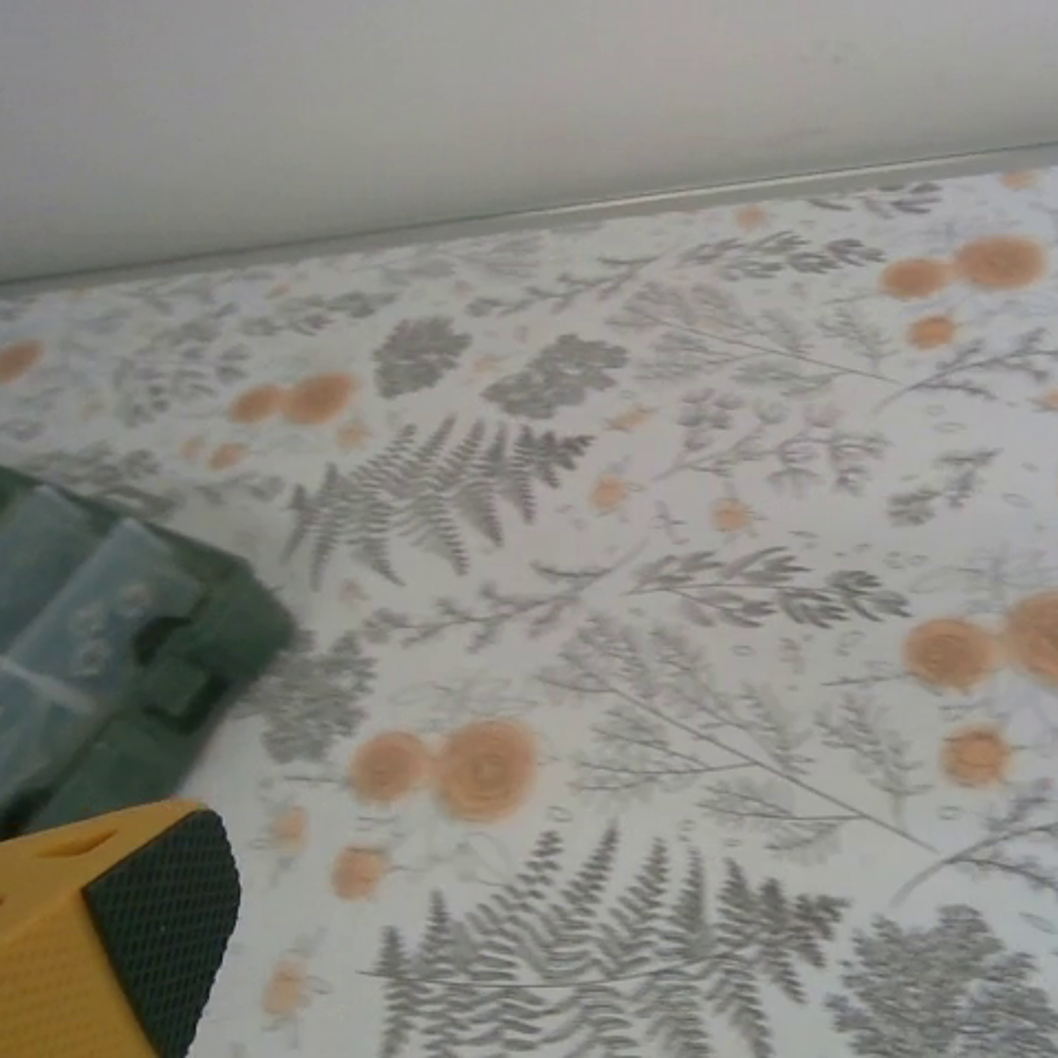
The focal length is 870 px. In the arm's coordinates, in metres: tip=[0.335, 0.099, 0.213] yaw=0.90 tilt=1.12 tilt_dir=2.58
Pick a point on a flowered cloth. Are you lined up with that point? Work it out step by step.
Flowered cloth: pixel (677, 662)
Spot straight below the gripper: (818, 1052)
Gap right in the picture: about -0.038 m
Gap up in the picture: about 0.131 m
Picture right, in the arm's axes = (cos(yaw), sin(yaw)) = (cos(0.90), sin(0.90)) = (0.622, 0.783)
Picture up, in the arm's axes = (-sin(yaw), cos(yaw)) = (-0.783, 0.622)
Move = gap right * picture right + gap up * picture up = -0.038 * (0.622, 0.783) + 0.131 * (-0.783, 0.622) = (-0.126, 0.052) m
Goal = tip + move = (0.335, 0.099) + (-0.126, 0.052) = (0.209, 0.151) m
Distance to move = sqrt((-0.126)^2 + 0.052^2) = 0.136 m
Lined up (within 0.02 m)? 0.136 >= 0.02, so no
